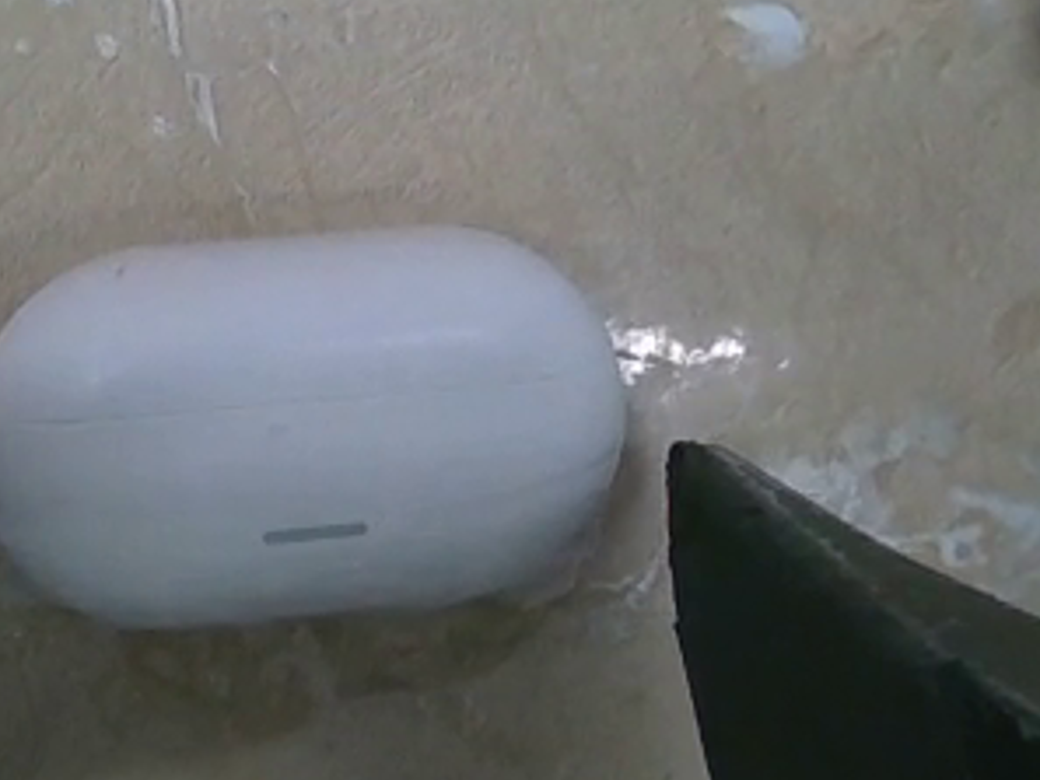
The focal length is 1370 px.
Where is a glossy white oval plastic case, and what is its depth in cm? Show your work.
Location: (348, 421)
Edges: (282, 238), (311, 614)
Span in pixels = √((311 − 282)² + (614 − 238)²) = 377 px
Real span ≈ 3.8 cm
Distance from the camera = focal length × real span / span in pixels = 1370 × 3.8 / 377 = 13.8 cm
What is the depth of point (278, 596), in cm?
13.7
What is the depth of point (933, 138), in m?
0.160
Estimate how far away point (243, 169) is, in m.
0.152
